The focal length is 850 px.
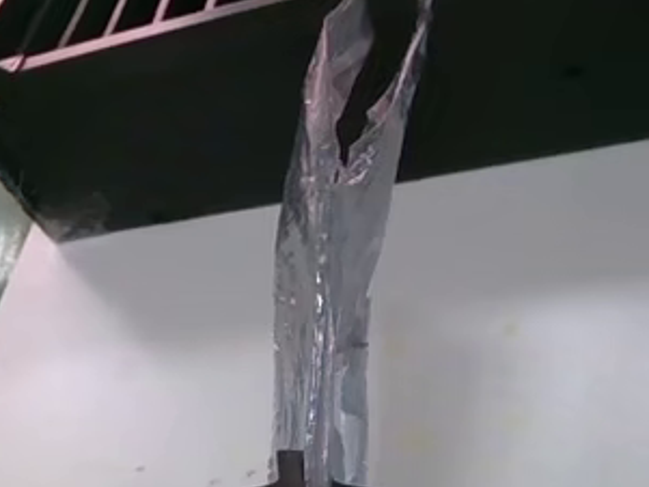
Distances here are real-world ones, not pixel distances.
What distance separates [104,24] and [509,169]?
0.314 m

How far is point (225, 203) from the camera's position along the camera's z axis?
590 millimetres

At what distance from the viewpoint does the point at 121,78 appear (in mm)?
509

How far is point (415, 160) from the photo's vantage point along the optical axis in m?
0.543

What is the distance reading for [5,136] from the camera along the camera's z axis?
21.86 inches

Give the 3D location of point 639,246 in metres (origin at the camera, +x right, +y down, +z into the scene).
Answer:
(0.168, 0.001, 0.472)

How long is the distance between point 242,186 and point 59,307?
0.157 metres

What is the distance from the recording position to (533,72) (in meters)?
0.486

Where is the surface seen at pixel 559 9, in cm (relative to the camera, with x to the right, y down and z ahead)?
(12.5, -12.5, 45.3)

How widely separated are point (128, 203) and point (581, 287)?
0.309 meters

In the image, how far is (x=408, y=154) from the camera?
53.8 centimetres

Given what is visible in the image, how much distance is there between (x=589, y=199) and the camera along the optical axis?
1.651ft

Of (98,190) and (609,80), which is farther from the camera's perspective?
(98,190)

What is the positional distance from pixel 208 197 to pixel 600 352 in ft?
0.909

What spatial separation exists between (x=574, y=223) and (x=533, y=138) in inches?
2.38

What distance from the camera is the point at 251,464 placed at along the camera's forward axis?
1.514ft

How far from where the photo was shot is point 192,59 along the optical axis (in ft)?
1.623

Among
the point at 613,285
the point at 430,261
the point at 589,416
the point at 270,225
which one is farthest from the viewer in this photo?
the point at 270,225

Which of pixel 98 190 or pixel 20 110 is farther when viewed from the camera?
pixel 98 190

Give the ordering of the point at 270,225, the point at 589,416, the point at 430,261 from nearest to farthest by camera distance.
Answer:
the point at 589,416 < the point at 430,261 < the point at 270,225

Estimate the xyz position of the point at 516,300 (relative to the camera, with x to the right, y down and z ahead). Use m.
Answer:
(0.102, 0.030, 0.472)

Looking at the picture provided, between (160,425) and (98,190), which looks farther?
(98,190)

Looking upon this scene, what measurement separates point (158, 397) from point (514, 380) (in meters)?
0.208
